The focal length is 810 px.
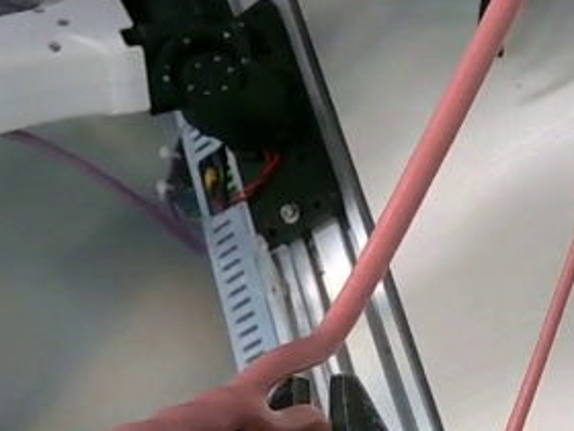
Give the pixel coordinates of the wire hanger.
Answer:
[488, 50]

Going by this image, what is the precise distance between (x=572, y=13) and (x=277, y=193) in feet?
0.757

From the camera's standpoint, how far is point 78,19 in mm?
490

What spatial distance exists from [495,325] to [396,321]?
0.222 feet

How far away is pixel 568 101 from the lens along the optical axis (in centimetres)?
47.7

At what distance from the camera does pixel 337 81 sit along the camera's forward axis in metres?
0.593

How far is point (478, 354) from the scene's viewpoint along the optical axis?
0.466 metres

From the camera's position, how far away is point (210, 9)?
512 millimetres

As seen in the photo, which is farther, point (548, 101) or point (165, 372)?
point (165, 372)

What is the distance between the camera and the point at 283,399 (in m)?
0.127

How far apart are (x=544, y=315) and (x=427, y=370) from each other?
8.0cm

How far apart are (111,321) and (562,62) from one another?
0.406m

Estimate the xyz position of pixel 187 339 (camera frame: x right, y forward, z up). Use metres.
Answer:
(-0.075, 0.613, -0.095)

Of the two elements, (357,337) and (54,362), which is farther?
(54,362)

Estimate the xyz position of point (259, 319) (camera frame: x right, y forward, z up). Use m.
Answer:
(-0.019, 0.571, -0.074)

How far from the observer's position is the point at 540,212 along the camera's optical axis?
468mm

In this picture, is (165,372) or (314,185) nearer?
(314,185)

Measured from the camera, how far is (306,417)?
115mm
